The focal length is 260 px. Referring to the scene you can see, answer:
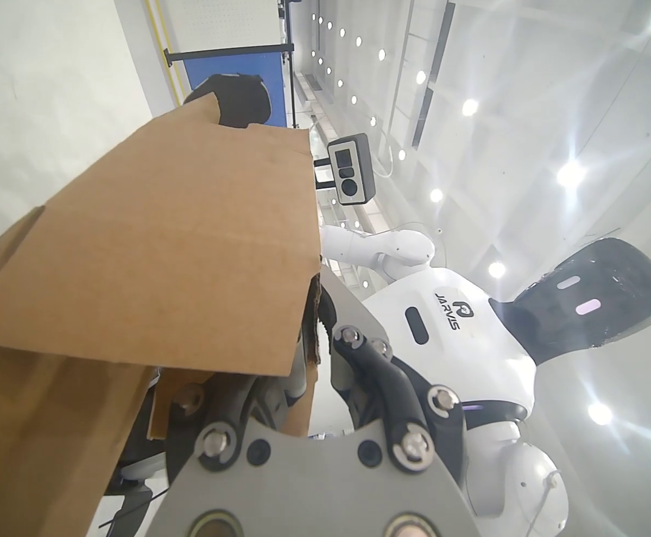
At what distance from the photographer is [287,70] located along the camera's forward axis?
2739 millimetres

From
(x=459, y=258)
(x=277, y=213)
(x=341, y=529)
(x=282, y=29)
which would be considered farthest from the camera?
(x=459, y=258)

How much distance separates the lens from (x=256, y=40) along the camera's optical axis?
90.44 inches

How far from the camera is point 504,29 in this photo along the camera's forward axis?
3.536 m

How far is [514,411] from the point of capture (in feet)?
1.270

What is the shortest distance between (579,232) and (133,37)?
554.8 centimetres

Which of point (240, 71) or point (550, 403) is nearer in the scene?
point (240, 71)

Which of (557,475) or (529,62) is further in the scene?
(529,62)

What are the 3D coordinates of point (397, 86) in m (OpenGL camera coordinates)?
(1.559, 3.947, -5.562)

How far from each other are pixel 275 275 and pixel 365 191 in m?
0.220

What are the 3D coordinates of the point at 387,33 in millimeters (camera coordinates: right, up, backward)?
(1290, 4872, -5196)

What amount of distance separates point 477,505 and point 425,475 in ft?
1.492

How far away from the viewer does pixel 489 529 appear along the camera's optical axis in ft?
0.982

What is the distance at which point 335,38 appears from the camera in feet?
21.066

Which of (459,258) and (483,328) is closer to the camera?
(483,328)

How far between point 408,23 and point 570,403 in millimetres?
6902

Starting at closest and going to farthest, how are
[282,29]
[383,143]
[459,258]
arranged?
[282,29], [459,258], [383,143]

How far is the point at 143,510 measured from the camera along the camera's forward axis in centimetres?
61.7

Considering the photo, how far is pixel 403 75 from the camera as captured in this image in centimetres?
532.4

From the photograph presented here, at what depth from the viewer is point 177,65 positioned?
2330 mm

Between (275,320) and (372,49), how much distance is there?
7607 millimetres

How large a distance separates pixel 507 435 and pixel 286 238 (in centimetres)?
48.9

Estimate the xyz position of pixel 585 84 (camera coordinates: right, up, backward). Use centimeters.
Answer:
(334.0, 235.1, -307.5)
